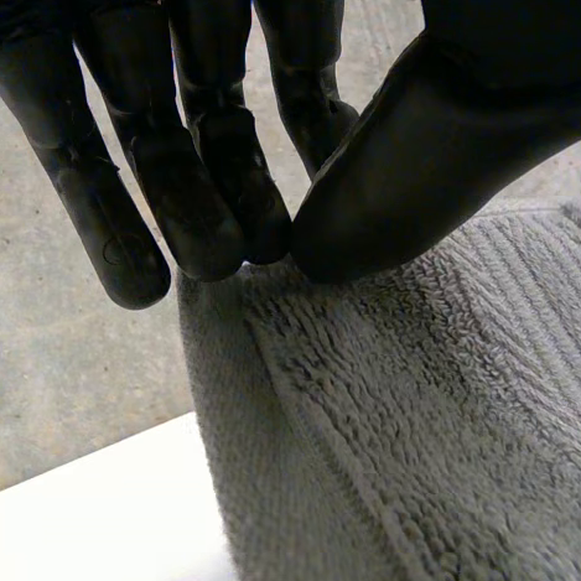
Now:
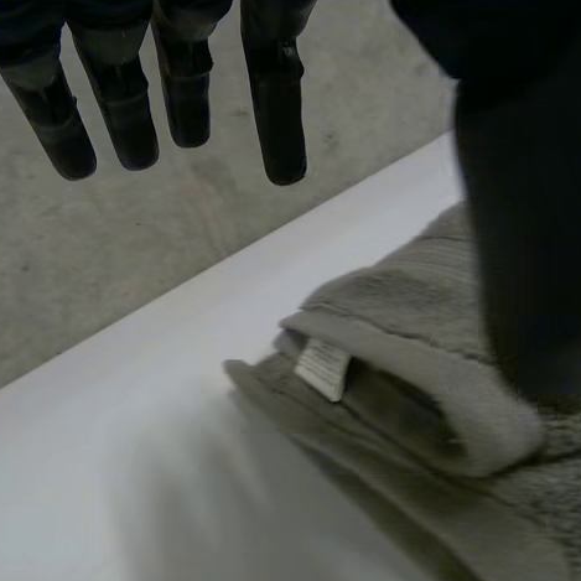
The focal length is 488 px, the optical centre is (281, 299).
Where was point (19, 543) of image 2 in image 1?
out of view
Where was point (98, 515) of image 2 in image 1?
out of view
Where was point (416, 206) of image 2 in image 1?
out of view
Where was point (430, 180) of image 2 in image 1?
out of view
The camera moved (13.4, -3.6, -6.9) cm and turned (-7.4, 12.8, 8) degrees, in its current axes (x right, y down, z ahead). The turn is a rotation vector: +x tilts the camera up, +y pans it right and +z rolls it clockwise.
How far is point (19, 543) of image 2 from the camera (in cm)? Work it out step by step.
Match in image 1: out of view, so can't triangulate
Estimated depth ≈ 30.6 cm
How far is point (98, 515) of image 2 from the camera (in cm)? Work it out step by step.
Match in image 1: out of view, so can't triangulate
Estimated depth ≈ 30.5 cm
